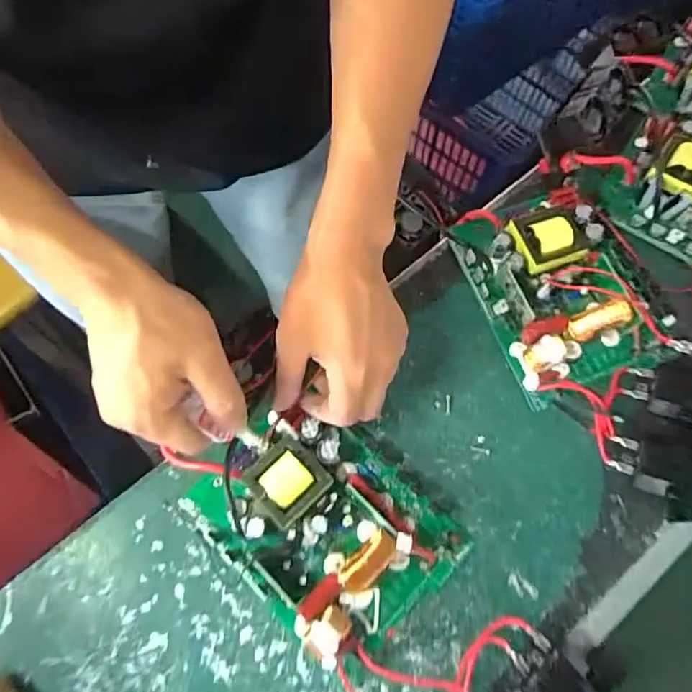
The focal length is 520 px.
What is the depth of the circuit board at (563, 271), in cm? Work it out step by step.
Edges: (524, 202), (611, 377)
Physical size ≈ 15.4 cm
Apparent size = √((611 - 524)² + (377 - 202)²) = 195 px
Depth = focal length × physical size / apparent size = 520 × 15.4 / 195 = 41.1 cm
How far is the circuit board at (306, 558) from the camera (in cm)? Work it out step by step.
Edges: (233, 440), (399, 621)
Physical size ≈ 16.7 cm
Apparent size = √((399 - 233)² + (621 - 440)²) = 246 px
Depth = focal length × physical size / apparent size = 520 × 16.7 / 246 = 35.3 cm
